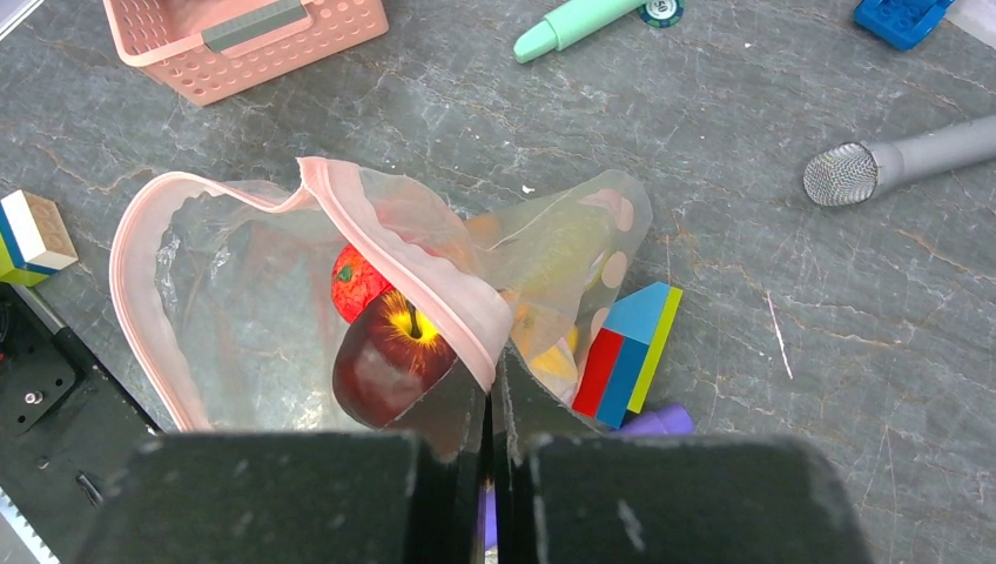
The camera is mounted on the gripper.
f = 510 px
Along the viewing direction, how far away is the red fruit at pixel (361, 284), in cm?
Approximately 27.8 cm
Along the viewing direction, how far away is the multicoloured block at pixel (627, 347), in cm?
Approximately 36.7 cm
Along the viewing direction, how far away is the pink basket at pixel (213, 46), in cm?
Approximately 38.5 cm
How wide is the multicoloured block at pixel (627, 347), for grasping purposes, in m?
Approximately 0.048 m
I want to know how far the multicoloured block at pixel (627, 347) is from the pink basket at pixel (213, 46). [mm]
Approximately 387 mm
